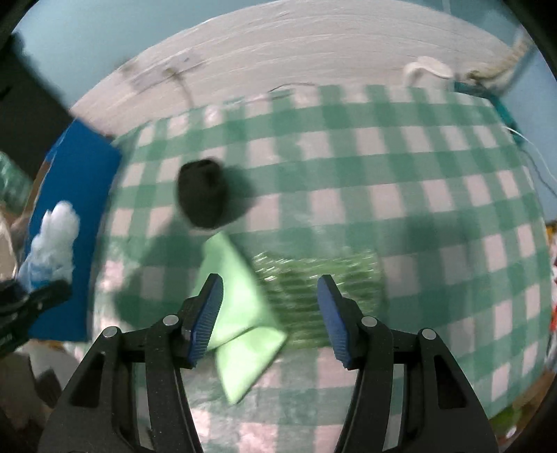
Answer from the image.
Operator: Which has the larger depth value, the spot at pixel <135, 63> or the spot at pixel <282, 330>? Answer in a sentence.
Robot: That's the spot at pixel <135, 63>.
Operator: Range to the spot at pixel <102, 202>? Tell me briefly.
Robot: About 259 millimeters from the camera.
Operator: How far does the spot at pixel <237, 265> sit from the spot at pixel <127, 242>? Tell me briefly.
Robot: Around 147 millimeters.
Operator: Estimate depth: the spot at pixel <169, 183>. Answer in a sentence.
Robot: The camera is 230 millimeters from the spot at pixel <169, 183>.
Operator: The spot at pixel <127, 242> or the spot at pixel <237, 265>: which one is nearer the camera? Tell me briefly.
Robot: The spot at pixel <237, 265>, by the look of it.
